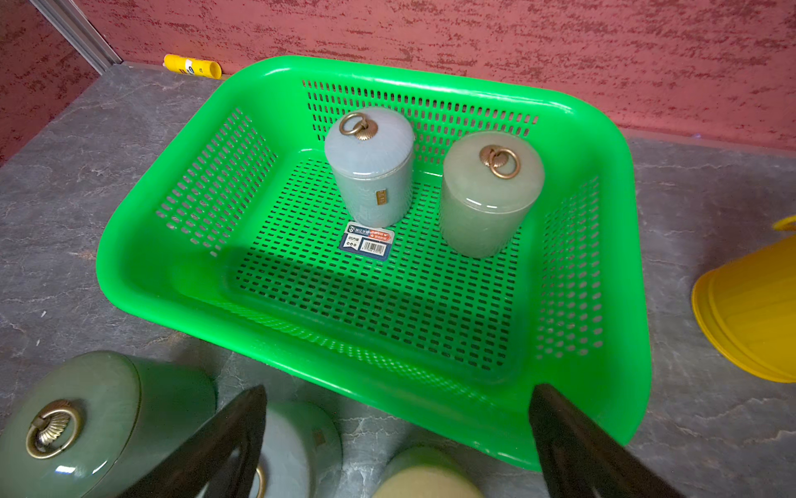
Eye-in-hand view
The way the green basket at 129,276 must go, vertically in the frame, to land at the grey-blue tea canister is up.
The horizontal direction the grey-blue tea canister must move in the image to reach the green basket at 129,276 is left.
